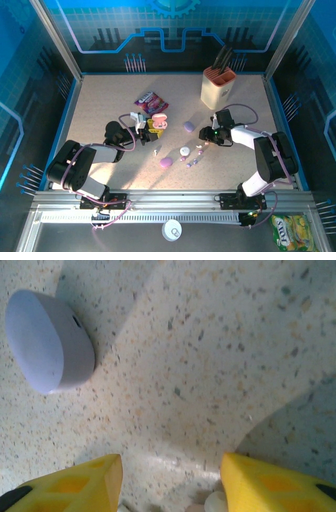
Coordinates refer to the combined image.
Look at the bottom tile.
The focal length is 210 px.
Before the grasp: does the lilac case at (49, 341) fit within a 0.84 inches grip aperture?
No
How far from the camera would you say the lilac case at (49, 341) is?
Somewhere near 4.0 inches.
